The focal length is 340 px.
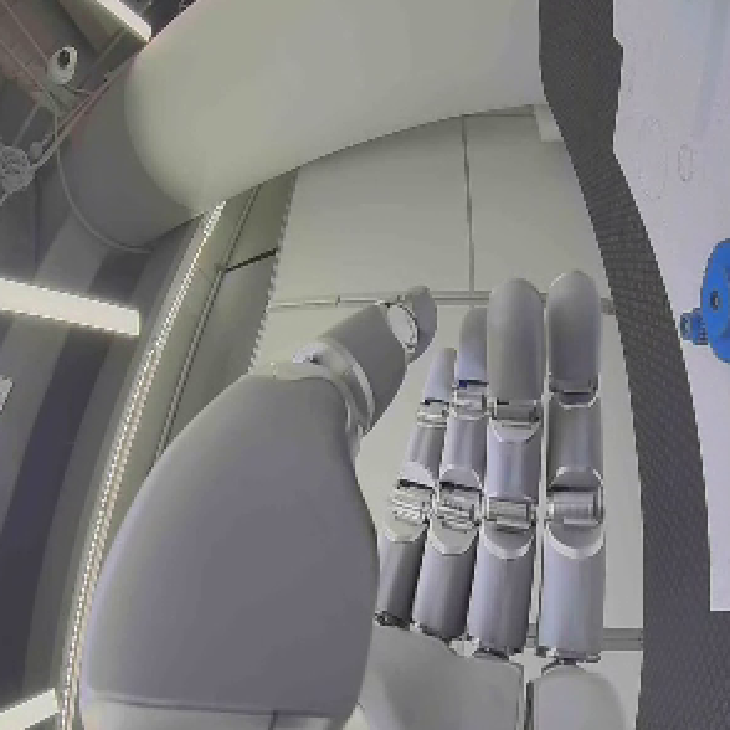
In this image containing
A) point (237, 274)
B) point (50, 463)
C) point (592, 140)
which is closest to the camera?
point (592, 140)

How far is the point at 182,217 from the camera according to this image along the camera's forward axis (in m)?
1.623

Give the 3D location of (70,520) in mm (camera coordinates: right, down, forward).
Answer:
(-1186, 455, 979)

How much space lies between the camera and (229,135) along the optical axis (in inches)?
53.02

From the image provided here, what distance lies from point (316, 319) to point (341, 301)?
0.106m

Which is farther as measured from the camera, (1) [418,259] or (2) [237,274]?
(2) [237,274]

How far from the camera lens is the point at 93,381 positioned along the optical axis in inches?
52.07

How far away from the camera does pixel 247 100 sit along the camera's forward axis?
4.070 feet

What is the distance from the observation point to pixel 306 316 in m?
1.282

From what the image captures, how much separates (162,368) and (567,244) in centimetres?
187.5

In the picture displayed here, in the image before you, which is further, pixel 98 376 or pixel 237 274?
pixel 237 274

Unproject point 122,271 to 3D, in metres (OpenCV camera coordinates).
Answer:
(-1.308, -0.455, 1.564)

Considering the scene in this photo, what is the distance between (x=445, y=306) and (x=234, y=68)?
1.118 meters

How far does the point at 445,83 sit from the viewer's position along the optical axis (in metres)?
1.180

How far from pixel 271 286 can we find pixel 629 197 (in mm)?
1313

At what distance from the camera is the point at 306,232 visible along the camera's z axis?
150.0cm

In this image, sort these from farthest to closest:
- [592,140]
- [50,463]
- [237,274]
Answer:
[237,274] → [50,463] → [592,140]

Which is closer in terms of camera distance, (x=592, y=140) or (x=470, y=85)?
(x=592, y=140)

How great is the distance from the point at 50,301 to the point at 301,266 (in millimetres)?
1002

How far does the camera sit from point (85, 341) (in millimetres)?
1320

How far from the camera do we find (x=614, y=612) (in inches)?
25.55

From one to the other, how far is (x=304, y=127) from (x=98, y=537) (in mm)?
1678

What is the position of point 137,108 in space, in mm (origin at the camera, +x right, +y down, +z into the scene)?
(-991, -974, 1188)
